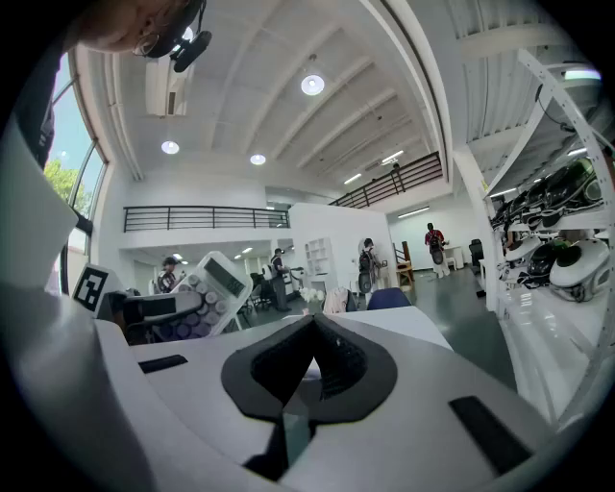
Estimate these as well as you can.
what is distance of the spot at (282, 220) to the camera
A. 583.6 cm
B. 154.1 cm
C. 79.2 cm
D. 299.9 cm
A
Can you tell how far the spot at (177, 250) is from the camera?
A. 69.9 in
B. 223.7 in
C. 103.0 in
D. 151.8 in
D
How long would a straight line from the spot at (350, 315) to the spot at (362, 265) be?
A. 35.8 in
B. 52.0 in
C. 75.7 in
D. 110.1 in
C
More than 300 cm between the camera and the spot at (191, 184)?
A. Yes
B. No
A
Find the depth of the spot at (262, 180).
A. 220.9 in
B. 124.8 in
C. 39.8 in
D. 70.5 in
A
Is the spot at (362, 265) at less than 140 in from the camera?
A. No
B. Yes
B
